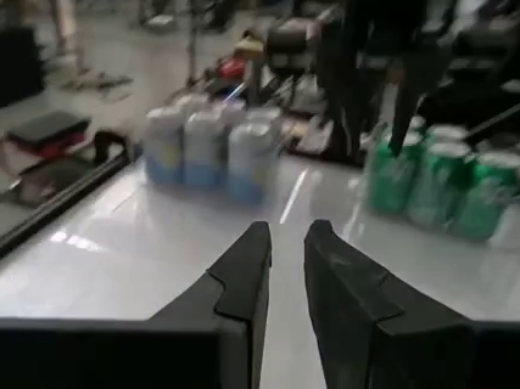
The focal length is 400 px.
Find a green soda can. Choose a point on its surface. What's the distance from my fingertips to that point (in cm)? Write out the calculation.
Where the fingertips would meet: pixel (290, 243), depth ≈ 11.0 cm
Green soda can: pixel (443, 174), depth ≈ 55.9 cm
Forward = object depth - fingertip depth = 55.9 - 11.0 = 44.9 cm
Right of the fingertips ≈ 26.0 cm
Down from the fingertips ≈ -1.9 cm
Distance = √(forward² + right² + down²) = √(44.9² + 26.0² + (-1.9)²) = 51.9 cm
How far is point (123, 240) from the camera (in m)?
0.545
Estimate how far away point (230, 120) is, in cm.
62.2
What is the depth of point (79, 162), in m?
2.297
